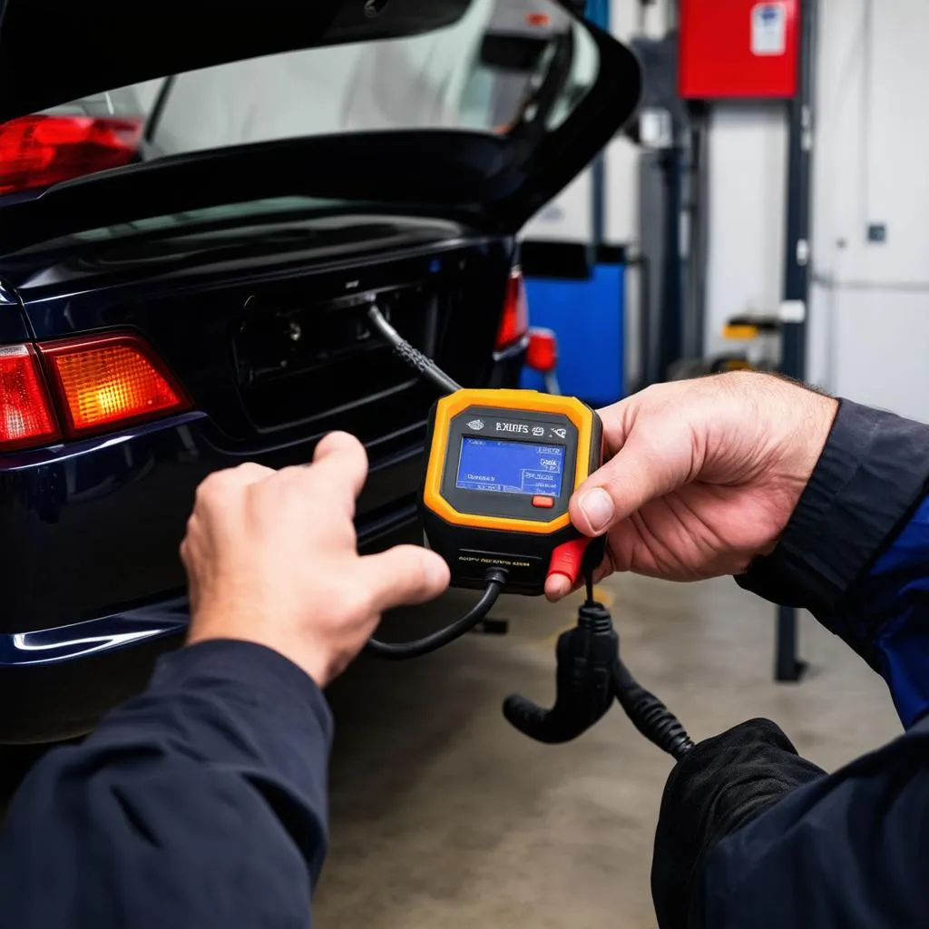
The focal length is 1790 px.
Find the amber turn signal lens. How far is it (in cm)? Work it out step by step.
Location: (111, 382)
Edge pixels: (53, 371), (185, 396)
Span in the image = √((185 − 53)² + (396 − 371)²) = 134 px
Actual span ≈ 21.2 cm
Distance from the camera = focal length × actual span / span in the image = 1790 × 21.2 / 134 = 283.2 cm
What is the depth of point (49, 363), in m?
2.76
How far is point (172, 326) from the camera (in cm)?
289.6
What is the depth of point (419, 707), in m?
3.99
